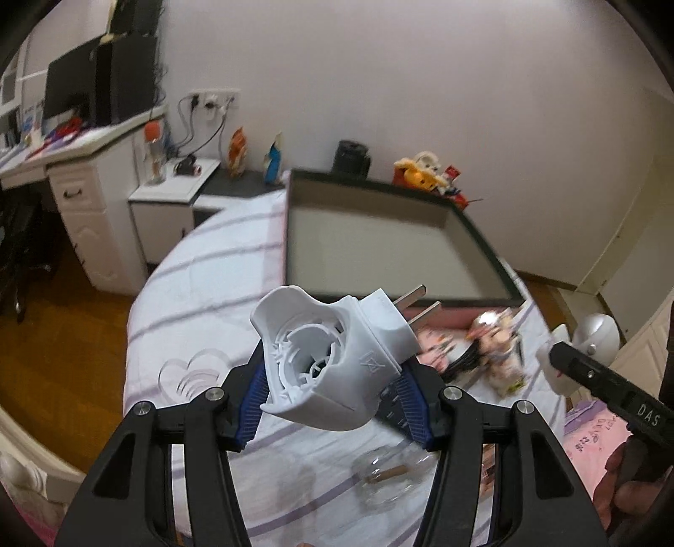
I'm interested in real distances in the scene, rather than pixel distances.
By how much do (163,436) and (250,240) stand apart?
266 millimetres

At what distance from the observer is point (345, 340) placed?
0.085m

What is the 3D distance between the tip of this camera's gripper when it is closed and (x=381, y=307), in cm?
4.8

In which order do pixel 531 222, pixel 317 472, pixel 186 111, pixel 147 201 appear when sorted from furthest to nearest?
pixel 531 222, pixel 186 111, pixel 147 201, pixel 317 472

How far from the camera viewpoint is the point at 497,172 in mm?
1160

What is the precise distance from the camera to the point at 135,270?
0.916 meters

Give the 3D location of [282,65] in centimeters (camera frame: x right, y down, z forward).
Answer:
(-19.6, -87.1, 79.6)

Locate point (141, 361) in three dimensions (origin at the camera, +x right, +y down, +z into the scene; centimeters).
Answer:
(-15.9, 7.1, 16.8)

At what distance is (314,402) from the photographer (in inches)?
2.89

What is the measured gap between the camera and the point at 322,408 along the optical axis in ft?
0.248

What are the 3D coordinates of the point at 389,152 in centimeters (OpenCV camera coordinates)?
(27.7, -59.0, 110.9)

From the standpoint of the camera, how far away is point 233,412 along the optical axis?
0.070m

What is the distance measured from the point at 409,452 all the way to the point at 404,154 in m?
1.233

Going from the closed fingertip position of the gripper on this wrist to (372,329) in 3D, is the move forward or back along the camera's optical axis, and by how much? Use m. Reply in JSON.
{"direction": "back", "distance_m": 0.044}

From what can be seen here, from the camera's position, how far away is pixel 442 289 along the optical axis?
0.312m

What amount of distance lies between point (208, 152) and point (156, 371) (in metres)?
1.176

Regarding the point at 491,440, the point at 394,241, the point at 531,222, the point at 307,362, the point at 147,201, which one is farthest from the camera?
the point at 531,222

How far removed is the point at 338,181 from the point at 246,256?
0.179 meters

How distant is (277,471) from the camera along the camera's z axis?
0.142 m

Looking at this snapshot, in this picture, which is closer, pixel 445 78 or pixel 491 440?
pixel 491 440

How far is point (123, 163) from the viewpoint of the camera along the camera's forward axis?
0.667m

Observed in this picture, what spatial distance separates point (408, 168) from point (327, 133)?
39.5cm

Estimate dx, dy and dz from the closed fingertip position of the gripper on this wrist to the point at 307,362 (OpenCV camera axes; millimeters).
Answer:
(-8, -4, -41)

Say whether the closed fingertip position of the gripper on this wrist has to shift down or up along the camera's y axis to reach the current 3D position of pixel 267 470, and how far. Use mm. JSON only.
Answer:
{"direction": "down", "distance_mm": 100}

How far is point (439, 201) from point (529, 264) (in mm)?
1948

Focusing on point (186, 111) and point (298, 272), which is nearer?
point (298, 272)

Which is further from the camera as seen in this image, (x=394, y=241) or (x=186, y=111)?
(x=186, y=111)
